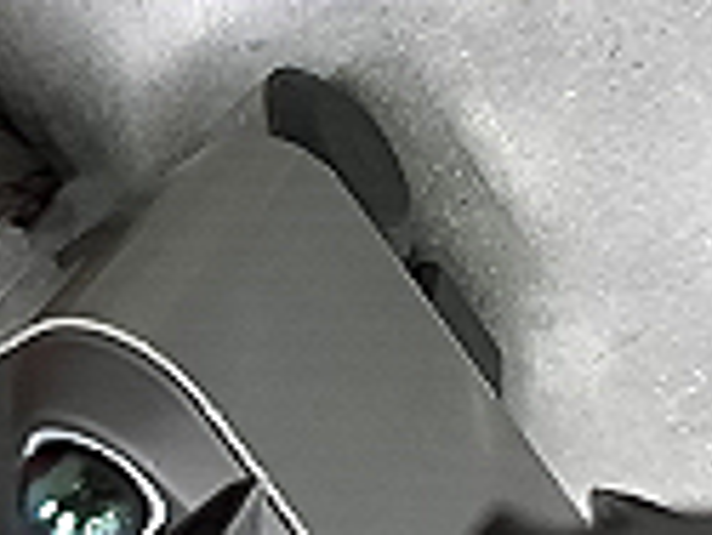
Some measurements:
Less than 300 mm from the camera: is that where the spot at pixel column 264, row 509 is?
Yes
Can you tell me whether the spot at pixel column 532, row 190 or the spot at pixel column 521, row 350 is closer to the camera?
The spot at pixel column 532, row 190
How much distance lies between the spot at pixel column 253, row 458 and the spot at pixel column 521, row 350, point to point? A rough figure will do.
324 mm
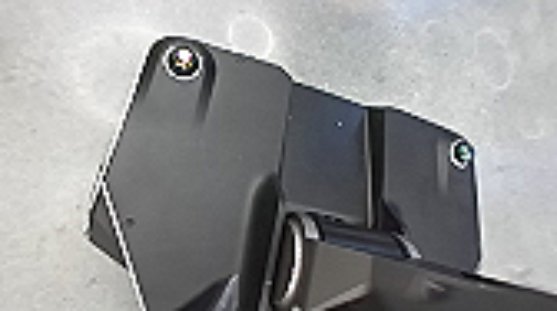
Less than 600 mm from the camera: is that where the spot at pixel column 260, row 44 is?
No
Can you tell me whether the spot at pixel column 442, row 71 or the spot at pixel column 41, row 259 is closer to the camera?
The spot at pixel column 41, row 259
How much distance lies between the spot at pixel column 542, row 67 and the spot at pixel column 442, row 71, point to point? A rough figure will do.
518 mm
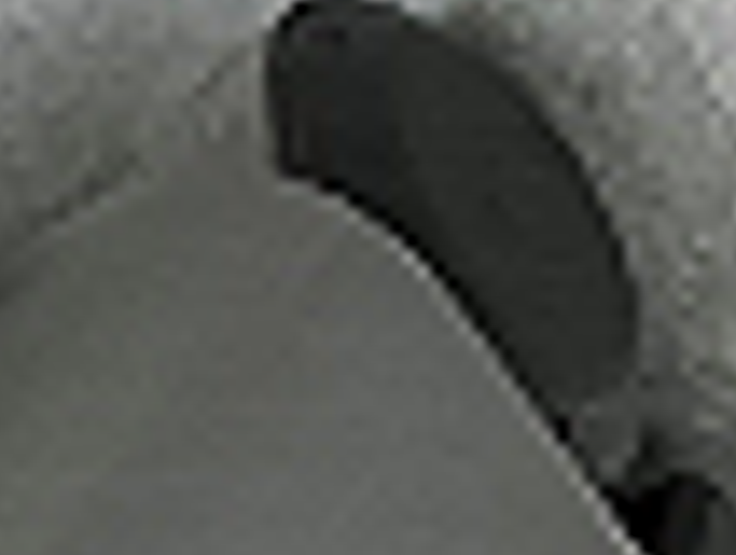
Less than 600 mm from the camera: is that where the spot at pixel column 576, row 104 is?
Yes
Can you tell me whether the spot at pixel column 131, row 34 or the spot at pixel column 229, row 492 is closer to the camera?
The spot at pixel column 229, row 492
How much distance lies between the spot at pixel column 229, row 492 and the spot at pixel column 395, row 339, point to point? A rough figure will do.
44 mm
